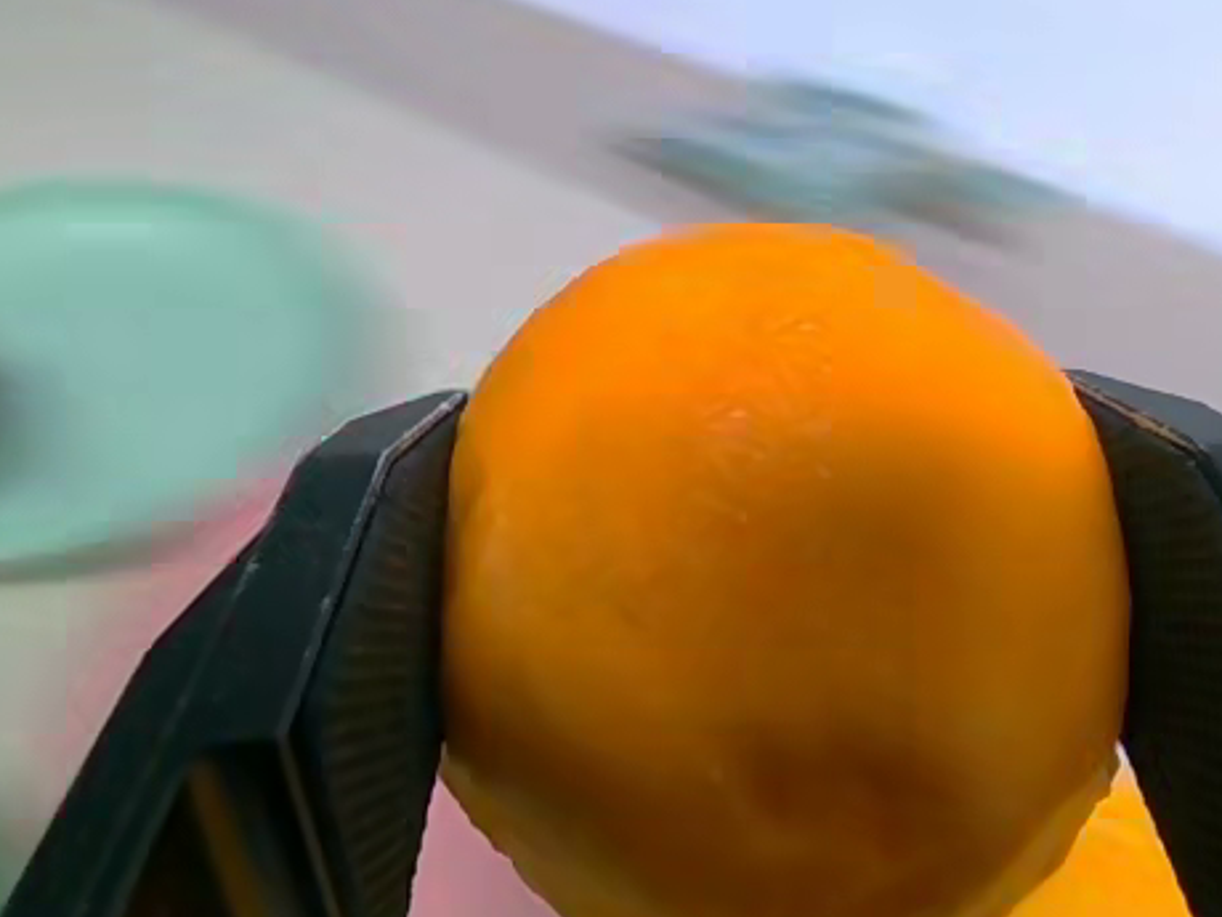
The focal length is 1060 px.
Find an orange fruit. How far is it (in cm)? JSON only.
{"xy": [787, 578], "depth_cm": 7.1}
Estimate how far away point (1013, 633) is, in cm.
7.2
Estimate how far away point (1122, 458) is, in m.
0.082
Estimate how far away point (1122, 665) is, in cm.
7.9
